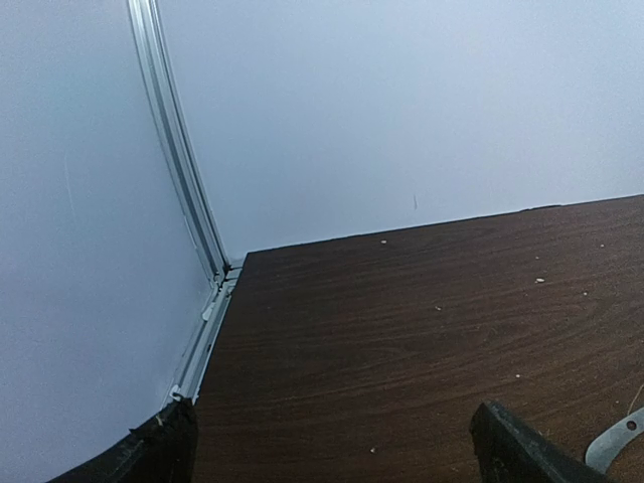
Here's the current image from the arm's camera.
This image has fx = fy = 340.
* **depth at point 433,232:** 45.8 centimetres.
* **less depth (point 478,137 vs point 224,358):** Point 224,358.
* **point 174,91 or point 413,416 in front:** Point 413,416.
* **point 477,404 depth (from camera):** 21.9 centimetres.
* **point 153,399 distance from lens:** 29.1 centimetres.
